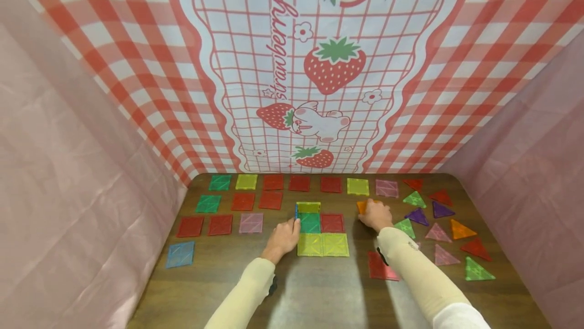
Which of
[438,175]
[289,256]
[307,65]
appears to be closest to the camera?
[307,65]

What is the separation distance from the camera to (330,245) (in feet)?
2.164

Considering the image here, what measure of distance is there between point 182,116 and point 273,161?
13.02 inches

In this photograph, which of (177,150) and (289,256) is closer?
(289,256)

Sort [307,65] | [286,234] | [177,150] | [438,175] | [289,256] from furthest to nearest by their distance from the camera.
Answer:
1. [438,175]
2. [177,150]
3. [289,256]
4. [286,234]
5. [307,65]

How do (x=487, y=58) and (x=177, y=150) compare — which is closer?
(x=487, y=58)

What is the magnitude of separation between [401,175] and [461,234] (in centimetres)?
26.3

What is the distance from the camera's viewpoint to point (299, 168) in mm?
834

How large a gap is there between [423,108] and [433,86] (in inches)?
2.73

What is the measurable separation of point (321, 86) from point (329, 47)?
0.308 ft

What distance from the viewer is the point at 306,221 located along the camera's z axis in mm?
717

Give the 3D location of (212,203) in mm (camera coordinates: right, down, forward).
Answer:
(-261, 156, 778)

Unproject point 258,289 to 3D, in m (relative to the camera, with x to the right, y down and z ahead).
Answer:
(-0.058, 0.284, 0.454)

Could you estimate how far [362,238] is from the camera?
0.669m

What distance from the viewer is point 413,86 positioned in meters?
0.509

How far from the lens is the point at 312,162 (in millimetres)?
793

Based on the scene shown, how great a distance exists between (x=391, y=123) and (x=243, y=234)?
0.570m

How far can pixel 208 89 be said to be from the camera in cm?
52.3

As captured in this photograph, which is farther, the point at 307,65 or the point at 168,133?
the point at 168,133

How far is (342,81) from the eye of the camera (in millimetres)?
488

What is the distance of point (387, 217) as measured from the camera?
60.8cm

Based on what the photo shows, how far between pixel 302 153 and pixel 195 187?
429 millimetres

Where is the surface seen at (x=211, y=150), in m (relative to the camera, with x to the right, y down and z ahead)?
(-0.260, -0.049, 0.758)
